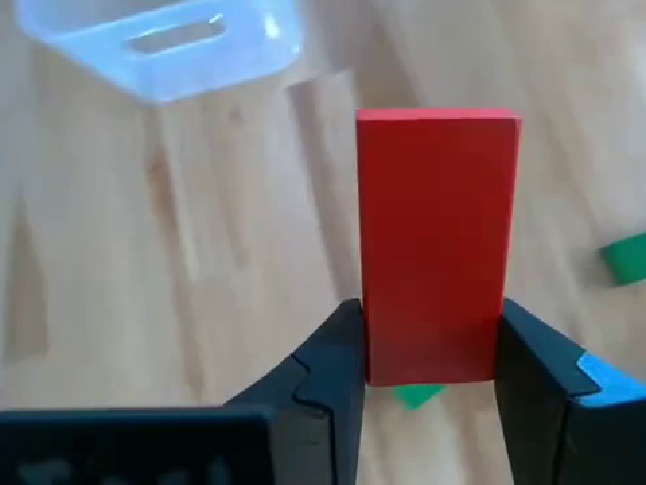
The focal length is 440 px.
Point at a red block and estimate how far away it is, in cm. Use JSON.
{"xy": [438, 154], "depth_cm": 7.8}
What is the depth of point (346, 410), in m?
0.075
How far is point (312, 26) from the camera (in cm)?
30.4
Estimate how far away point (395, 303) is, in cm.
8.7
